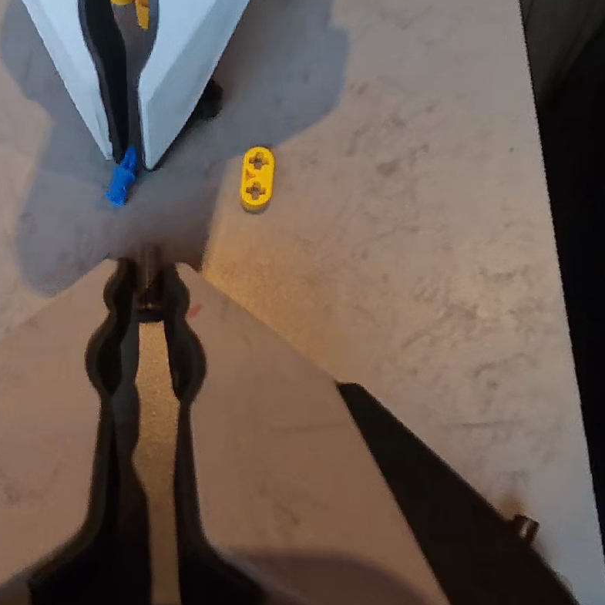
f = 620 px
How far into the scene is point [427, 25], counting from the camera? Tell me briefly.
Answer: Around 18.2 cm.
When you look at this photo, can you tell me which of the two, point [211, 63] or point [97, 371], is positioned farther away from the camera that took it? Tell me briefly.
Answer: Probably point [211, 63].
please estimate depth for point [228, 285]
Tell me briefly.
Answer: Depth: 15.4 cm.
How far into the scene is point [147, 193], counting from the camera? Tell me briefly.
Answer: 15.6 cm, roughly.
Length of the straight line joining point [147, 193] and point [345, 102]? Tell me briefly.
Answer: Roughly 5.7 cm.
